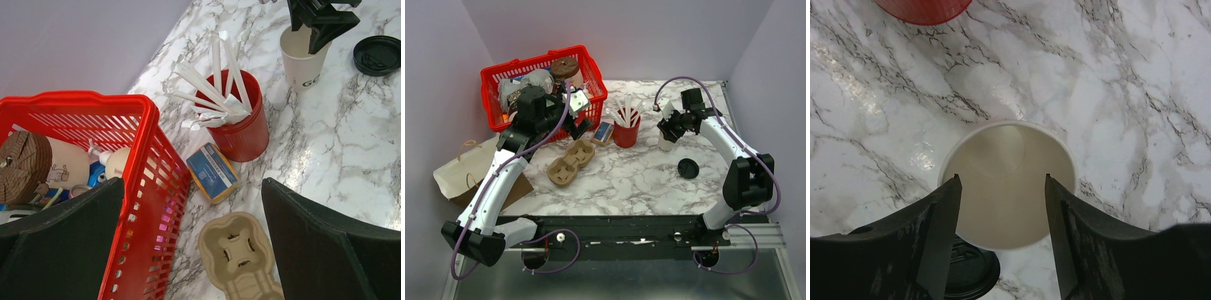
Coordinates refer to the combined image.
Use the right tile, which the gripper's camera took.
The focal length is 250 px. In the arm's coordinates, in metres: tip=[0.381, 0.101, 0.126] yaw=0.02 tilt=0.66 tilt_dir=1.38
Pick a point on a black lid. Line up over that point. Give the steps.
Black lid: at (970, 276)
Going straight down, the gripper lands at: (989, 147)
Error right in the image ≈ -0.025 m
Error up in the image ≈ -0.158 m
Image right, in the arm's axes = (cos(yaw), sin(yaw)) = (cos(0.02), sin(0.02)) = (1.000, 0.020)
Image up, in the arm's axes = (-sin(yaw), cos(yaw)) = (-0.020, 1.000)
Move = error right · image right + error up · image up = -0.025 · (1.000, 0.020) + (-0.158) · (-0.020, 1.000) = (-0.022, -0.159) m
New position = tip + move = (0.381, 0.101) + (-0.022, -0.159) = (0.359, -0.058) m
Length of the move = √((-0.022)² + (-0.159)²) = 0.161 m
Lined up already (within 0.02 m)? 0.161 ≥ 0.02, so no
